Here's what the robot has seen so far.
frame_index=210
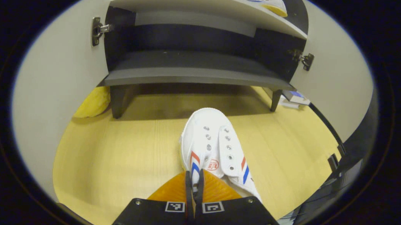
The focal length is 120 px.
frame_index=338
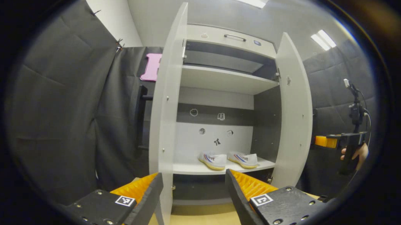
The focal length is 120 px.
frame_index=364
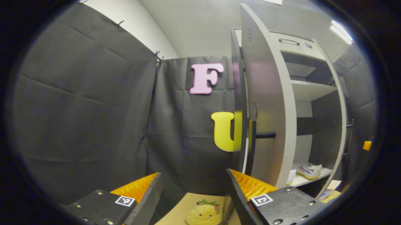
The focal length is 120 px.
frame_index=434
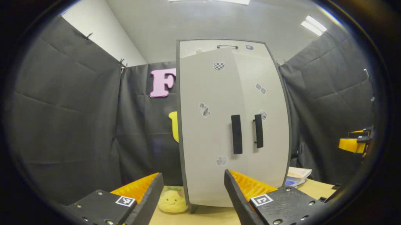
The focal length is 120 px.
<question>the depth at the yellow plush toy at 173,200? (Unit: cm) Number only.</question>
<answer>53.9</answer>
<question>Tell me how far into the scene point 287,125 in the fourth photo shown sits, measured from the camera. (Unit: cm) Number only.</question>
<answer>51.3</answer>
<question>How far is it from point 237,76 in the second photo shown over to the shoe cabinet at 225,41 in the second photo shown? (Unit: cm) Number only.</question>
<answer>22.2</answer>
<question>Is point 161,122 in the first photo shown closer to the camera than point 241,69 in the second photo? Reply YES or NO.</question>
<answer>YES</answer>
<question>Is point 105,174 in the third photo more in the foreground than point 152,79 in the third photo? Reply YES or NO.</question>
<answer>YES</answer>
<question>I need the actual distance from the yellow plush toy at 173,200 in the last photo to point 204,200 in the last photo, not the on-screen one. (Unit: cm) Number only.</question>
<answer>23.0</answer>
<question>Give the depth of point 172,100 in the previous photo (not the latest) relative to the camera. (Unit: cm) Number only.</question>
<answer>100.9</answer>
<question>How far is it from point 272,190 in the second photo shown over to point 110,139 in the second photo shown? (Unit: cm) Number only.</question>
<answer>106.4</answer>
